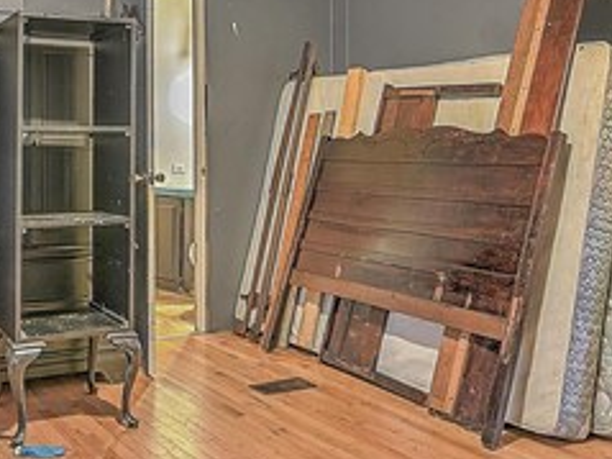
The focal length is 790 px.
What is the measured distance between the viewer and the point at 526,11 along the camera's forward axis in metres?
3.73

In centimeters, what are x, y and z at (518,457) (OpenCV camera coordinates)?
(75, 83, 325)

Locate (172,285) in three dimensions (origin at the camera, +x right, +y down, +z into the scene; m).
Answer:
(-1.08, 0.44, 6.28)

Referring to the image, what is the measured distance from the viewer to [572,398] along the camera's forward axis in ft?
11.1

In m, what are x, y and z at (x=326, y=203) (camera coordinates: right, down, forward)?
(0.09, -0.15, 4.39)

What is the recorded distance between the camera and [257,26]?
486 cm

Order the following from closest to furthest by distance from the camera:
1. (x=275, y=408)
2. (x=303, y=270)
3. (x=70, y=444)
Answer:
(x=70, y=444) < (x=275, y=408) < (x=303, y=270)

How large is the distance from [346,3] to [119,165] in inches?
88.0

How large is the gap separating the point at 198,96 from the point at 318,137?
78cm

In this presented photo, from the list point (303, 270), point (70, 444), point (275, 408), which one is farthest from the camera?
point (303, 270)

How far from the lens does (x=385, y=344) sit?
13.2 feet

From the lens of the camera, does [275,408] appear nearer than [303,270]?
Yes

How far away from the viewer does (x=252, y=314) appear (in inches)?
189

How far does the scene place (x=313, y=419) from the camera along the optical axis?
3.53m

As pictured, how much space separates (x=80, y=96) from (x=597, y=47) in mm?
2239

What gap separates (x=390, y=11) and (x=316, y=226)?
1.39m

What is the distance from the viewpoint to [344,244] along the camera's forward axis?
422 cm

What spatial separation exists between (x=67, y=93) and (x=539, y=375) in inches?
92.7

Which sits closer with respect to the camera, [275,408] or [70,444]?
[70,444]

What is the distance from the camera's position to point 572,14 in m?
3.57

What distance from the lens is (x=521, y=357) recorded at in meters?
3.48

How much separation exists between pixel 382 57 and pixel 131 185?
6.78 feet

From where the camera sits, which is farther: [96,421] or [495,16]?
[495,16]
